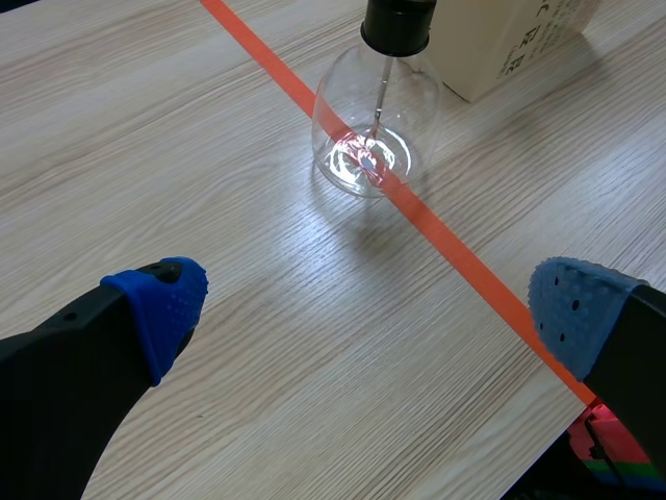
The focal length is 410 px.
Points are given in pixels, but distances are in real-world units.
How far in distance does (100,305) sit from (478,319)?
0.841 feet

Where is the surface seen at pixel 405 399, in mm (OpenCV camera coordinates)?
(44, 90, 262)

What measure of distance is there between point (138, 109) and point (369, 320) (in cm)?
26.8

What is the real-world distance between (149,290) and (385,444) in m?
0.209

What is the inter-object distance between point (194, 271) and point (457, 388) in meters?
0.217

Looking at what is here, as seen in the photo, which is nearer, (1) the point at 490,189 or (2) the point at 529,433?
(2) the point at 529,433

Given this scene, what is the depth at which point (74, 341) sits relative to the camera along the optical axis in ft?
0.228

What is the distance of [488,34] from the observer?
31.6 centimetres

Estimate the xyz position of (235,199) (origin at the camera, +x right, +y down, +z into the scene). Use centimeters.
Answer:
(-7.8, -4.6, 31.9)

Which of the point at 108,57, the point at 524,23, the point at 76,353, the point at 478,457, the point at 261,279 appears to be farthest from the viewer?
the point at 108,57

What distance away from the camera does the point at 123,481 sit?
237mm

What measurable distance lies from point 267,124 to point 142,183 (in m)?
0.114

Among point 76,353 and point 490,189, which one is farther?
point 490,189

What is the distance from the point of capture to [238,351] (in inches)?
10.66

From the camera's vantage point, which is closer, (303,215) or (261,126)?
(303,215)

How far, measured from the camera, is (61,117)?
1.136 ft

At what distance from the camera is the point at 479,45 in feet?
1.075

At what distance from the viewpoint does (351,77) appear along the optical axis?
0.833ft

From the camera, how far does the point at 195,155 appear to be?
1.097 ft

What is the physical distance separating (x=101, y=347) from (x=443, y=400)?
0.231 m

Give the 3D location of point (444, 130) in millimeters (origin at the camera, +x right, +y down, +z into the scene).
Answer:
(95, -112, 357)

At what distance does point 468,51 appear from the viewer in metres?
0.338

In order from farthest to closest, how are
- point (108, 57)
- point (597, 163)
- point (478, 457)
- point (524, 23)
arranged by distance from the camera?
point (108, 57)
point (597, 163)
point (524, 23)
point (478, 457)
